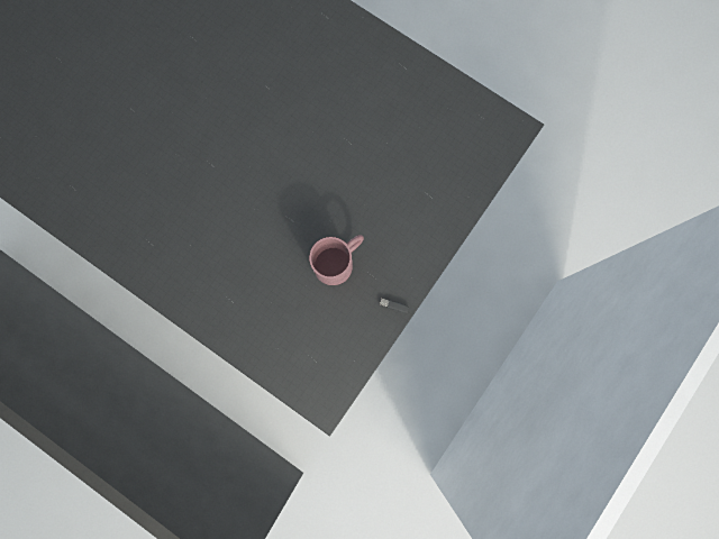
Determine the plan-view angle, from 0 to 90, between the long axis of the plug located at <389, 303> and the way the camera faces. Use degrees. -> 70
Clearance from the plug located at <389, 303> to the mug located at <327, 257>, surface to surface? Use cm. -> 7.4
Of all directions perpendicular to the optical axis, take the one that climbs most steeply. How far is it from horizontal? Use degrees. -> 9
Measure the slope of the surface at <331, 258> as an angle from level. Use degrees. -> 0
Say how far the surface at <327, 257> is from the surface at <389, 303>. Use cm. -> 14.6
